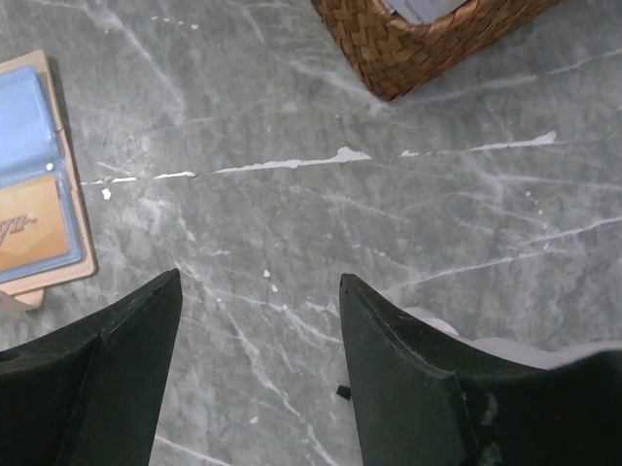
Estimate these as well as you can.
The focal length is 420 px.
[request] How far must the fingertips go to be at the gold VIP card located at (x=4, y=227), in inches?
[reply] About 8.8 inches straight-line.
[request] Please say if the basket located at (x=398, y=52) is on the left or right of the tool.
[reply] That's right.
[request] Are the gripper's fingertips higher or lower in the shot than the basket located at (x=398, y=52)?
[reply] In the shot, the gripper's fingertips appear lower than the basket located at (x=398, y=52).
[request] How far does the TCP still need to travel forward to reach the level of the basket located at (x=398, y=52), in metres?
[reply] I'd say 0.119 metres.
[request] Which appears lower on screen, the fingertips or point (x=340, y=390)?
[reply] In the photo, point (x=340, y=390) appears lower than the fingertips.
